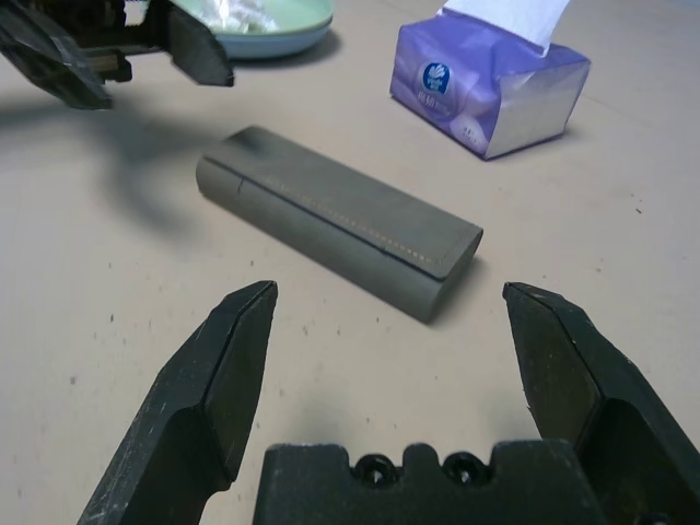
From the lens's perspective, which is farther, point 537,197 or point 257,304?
point 537,197

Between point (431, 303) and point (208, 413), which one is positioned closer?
point (208, 413)

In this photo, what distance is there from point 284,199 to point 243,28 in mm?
266

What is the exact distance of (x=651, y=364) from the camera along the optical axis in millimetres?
194

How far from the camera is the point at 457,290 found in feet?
0.703

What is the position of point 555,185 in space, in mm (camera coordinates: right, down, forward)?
(145, -53, 298)

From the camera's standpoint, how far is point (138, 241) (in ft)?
0.699

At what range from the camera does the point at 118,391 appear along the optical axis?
0.157 meters

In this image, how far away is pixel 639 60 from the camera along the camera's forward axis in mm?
539

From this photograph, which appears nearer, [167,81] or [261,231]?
[261,231]

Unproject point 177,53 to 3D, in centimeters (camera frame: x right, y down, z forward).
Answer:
(-9.1, -11.2, 23.0)

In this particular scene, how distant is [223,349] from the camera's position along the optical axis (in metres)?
0.089

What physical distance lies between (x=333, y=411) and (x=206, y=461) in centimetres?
8.5

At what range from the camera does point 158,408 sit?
0.074 m

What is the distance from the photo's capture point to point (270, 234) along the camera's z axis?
22.8 centimetres

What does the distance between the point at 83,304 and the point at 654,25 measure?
88.4 cm

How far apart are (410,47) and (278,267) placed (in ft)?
0.729

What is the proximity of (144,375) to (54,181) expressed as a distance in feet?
0.482

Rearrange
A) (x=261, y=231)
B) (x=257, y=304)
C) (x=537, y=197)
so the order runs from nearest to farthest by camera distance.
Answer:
(x=257, y=304), (x=261, y=231), (x=537, y=197)

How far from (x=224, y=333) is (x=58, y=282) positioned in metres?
0.140

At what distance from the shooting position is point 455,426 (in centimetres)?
16.3

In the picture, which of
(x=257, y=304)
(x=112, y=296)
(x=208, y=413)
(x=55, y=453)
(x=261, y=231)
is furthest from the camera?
(x=261, y=231)

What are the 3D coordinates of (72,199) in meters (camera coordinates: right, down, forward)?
(-0.148, -0.033, 0.230)
